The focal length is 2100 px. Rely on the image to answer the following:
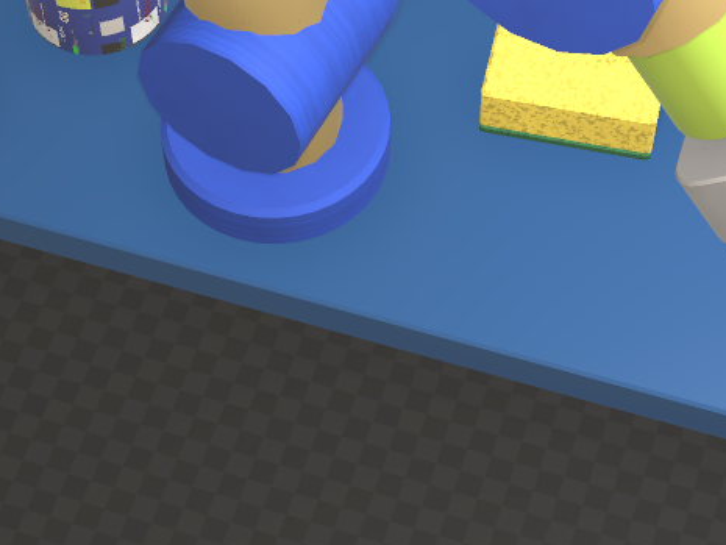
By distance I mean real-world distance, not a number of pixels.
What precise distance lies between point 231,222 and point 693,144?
321 mm

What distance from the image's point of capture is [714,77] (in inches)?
36.60

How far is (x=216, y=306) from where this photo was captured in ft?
7.366

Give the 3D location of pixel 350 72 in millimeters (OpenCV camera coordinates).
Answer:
(-7, -109, 1138)

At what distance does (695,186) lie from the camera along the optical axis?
3.122ft

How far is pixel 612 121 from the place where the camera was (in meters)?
1.213

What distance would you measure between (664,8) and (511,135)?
1.159 feet

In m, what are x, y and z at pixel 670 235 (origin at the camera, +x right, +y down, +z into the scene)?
(0.176, -0.022, 1.212)

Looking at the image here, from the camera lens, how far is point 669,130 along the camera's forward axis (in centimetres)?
125.1

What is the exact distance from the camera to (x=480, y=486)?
213.1 centimetres

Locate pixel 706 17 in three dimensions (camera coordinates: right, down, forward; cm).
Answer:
(14.7, -10.9, 90.3)

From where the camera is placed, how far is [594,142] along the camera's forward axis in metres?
1.235

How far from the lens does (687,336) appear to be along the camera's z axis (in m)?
1.176

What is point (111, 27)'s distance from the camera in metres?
1.257
